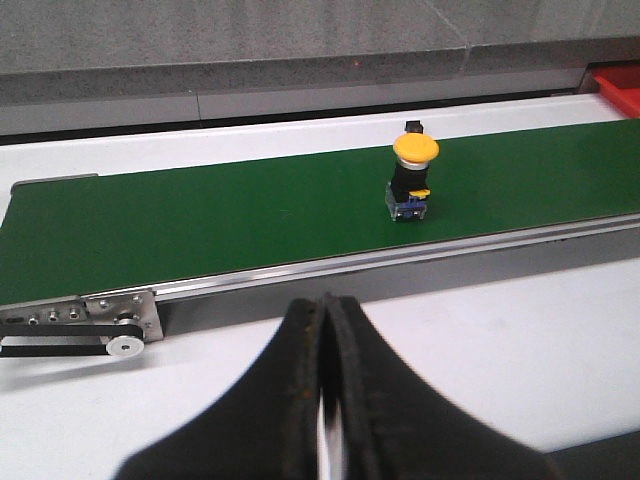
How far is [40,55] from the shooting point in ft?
1.979

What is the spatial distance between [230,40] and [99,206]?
0.316 m

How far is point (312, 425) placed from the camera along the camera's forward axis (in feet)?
0.236

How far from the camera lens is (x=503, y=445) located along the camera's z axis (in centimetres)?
6.1

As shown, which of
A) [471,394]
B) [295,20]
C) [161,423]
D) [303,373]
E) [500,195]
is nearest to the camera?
[303,373]

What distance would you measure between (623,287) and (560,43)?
0.380 meters

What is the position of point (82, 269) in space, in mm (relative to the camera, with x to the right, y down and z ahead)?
(-191, 41, 397)

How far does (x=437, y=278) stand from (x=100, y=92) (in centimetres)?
46.0

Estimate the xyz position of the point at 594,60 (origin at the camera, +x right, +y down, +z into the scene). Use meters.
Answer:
(0.406, -0.233, 0.733)

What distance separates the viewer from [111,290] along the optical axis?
38.2 centimetres

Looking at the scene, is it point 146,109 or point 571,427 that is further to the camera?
point 146,109

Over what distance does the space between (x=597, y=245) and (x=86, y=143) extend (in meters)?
0.622

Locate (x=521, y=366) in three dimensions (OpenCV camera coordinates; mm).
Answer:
(171, 127, 421)

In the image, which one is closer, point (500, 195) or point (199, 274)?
point (199, 274)

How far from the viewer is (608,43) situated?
0.716 meters

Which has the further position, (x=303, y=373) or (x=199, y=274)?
(x=199, y=274)

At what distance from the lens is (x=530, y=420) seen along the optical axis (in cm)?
38.6

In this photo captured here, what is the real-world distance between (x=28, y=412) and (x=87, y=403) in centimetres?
4.3

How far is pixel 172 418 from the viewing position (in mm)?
379

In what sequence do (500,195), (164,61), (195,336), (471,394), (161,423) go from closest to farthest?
(161,423) → (471,394) → (195,336) → (500,195) → (164,61)

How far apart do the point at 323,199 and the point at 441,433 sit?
408 millimetres

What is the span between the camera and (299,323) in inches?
4.10

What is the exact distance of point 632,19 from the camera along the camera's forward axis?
767mm
